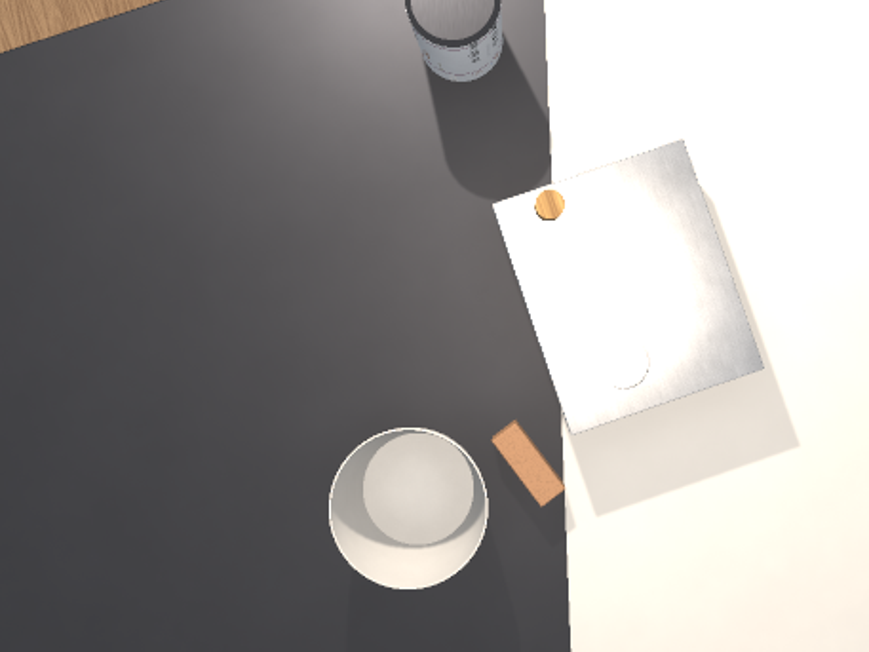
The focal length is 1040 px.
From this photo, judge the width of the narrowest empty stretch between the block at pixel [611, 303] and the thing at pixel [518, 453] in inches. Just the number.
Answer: 1
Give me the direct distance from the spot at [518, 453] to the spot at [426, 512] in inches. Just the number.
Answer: 4
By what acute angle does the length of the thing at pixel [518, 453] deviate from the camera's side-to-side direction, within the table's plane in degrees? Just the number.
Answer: 53
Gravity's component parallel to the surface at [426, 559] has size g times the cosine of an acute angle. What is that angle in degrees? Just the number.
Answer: 10
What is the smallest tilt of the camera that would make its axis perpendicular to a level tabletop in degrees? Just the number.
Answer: 5
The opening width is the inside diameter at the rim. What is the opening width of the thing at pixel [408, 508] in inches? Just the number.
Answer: 4
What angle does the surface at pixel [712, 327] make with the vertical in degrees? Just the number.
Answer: 90
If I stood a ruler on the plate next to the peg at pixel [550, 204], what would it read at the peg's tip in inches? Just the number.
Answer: 1
